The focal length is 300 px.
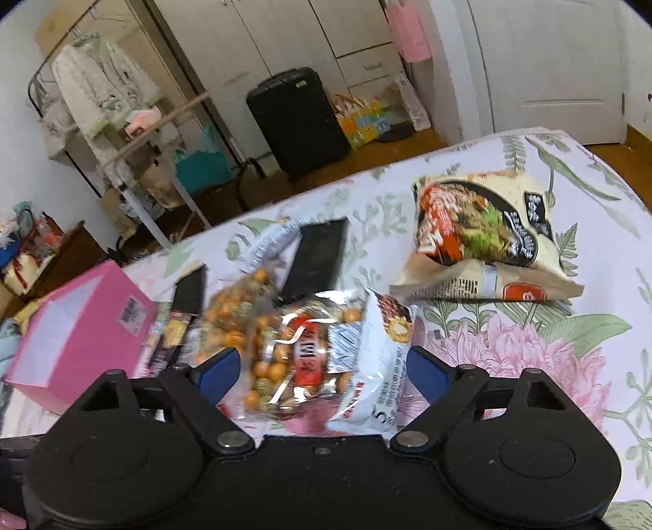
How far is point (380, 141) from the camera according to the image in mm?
1507

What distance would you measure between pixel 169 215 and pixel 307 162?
93.8 cm

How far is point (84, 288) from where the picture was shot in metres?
0.404

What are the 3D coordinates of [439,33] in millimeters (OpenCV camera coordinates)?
(416, -889, 749)

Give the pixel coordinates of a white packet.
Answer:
(379,363)

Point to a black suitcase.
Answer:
(297, 122)

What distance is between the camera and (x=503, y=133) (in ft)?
1.234

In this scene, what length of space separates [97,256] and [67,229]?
23.4cm

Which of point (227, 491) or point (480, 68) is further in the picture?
point (480, 68)

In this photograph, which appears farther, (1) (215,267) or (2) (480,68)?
(2) (480,68)

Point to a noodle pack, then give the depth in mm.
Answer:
[481,228], 194 mm

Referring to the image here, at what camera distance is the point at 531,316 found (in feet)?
0.623

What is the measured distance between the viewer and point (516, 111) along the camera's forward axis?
2.950 ft

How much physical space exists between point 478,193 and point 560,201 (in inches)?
4.45

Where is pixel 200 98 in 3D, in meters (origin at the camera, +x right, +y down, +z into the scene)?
(-0.356, -0.537, 0.717)

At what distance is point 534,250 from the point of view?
17.5 centimetres

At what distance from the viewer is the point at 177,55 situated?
3.792 feet

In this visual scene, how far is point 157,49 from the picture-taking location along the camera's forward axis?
1.136m

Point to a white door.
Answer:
(550, 69)

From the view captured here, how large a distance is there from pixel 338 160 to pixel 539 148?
1.324 m

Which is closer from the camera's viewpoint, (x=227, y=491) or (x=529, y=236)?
(x=227, y=491)
